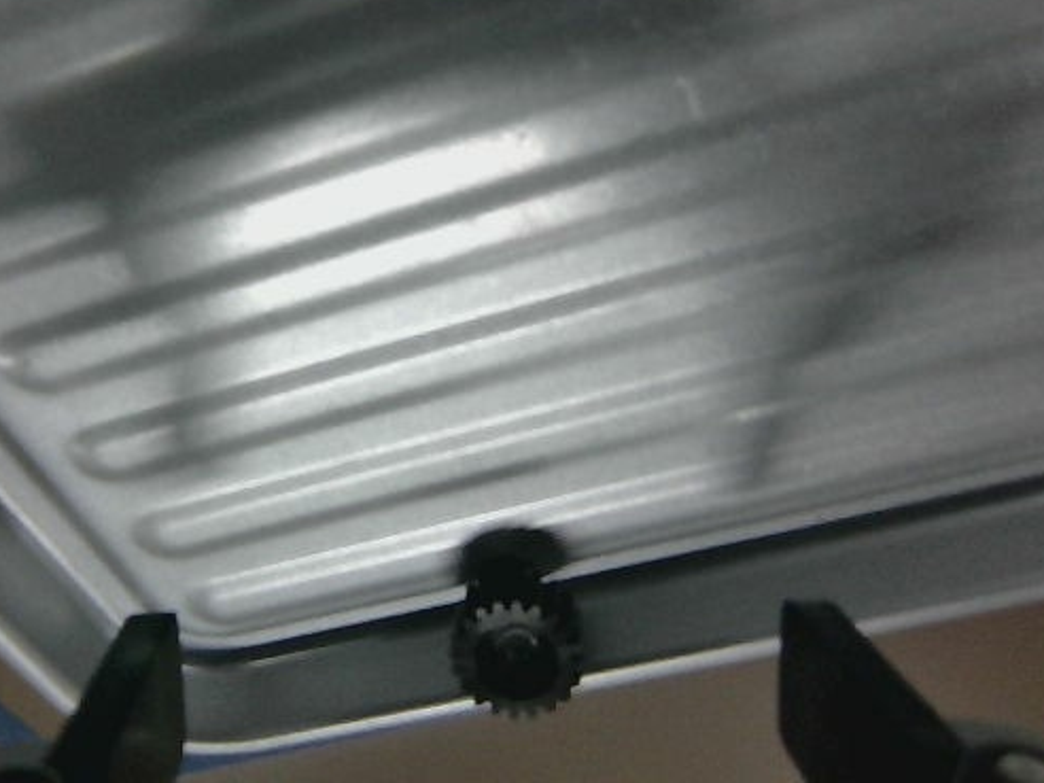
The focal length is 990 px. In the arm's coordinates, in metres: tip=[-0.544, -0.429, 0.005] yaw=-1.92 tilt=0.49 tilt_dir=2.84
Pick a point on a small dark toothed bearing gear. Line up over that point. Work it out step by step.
Small dark toothed bearing gear: pixel (516, 633)
Spot straight below the gripper: (473, 629)
Offset right in the picture ≈ 0.007 m
Offset up in the picture ≈ 0.002 m
Picture right, in the arm's axes = (cos(yaw), sin(yaw)) = (cos(-1.92), sin(-1.92)) = (-0.342, -0.940)
Picture up, in the arm's axes = (-sin(yaw), cos(yaw)) = (0.940, -0.342)
Move = offset right · picture right + offset up · picture up = 0.007 · (-0.342, -0.940) + 0.002 · (0.940, -0.342) = (-0.001, -0.007) m
Goal = tip + move = (-0.544, -0.429) + (-0.001, -0.007) = (-0.545, -0.436) m
Distance to move = √((-0.001)² + (-0.007)²) = 0.007 m
Lined up already (within 0.02 m)? 0.007 < 0.02, so yes
